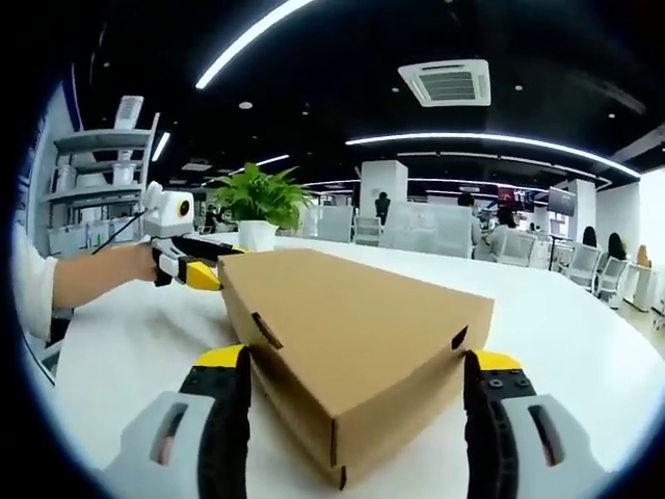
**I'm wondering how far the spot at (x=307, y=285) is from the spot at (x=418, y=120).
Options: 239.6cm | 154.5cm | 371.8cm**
371.8cm

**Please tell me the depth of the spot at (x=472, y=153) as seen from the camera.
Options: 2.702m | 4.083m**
4.083m

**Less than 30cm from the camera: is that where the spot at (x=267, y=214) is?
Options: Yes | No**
No

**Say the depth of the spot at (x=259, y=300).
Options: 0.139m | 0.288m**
0.139m

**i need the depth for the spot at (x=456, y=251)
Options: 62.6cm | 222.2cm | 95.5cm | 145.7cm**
95.5cm

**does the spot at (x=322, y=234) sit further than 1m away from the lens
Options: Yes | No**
Yes

